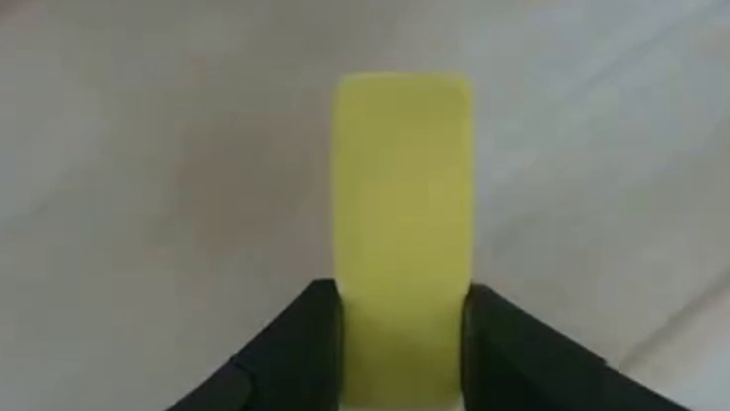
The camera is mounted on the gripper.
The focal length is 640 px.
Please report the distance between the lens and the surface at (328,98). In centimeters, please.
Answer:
13.6
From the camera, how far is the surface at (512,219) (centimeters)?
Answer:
14.6
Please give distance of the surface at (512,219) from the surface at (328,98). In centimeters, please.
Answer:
4.9
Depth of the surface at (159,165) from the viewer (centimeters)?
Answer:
13.1
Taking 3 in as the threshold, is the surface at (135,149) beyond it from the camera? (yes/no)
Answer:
Yes
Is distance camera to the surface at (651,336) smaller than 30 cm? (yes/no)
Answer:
Yes
